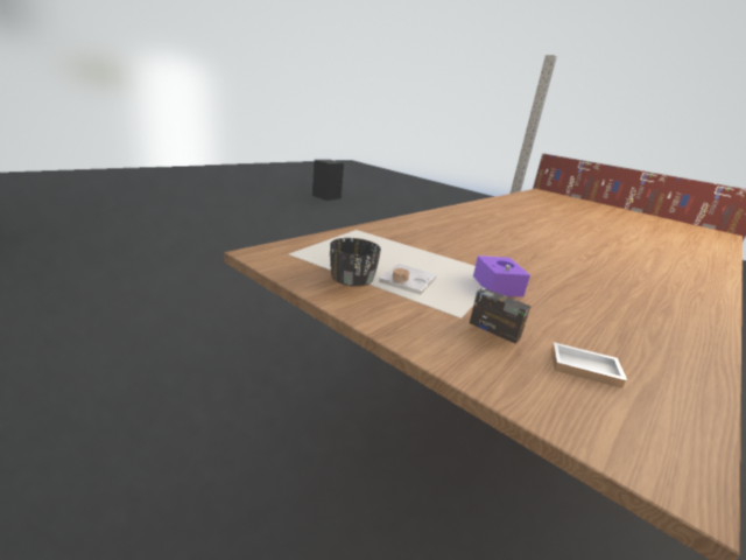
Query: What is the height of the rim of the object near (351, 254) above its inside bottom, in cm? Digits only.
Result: 6.6
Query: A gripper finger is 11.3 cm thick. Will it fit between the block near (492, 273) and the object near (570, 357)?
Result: yep
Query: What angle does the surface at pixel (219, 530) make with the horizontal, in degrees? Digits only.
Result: 0
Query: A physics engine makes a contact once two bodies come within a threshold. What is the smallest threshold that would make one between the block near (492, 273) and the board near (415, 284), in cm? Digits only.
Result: 10.1
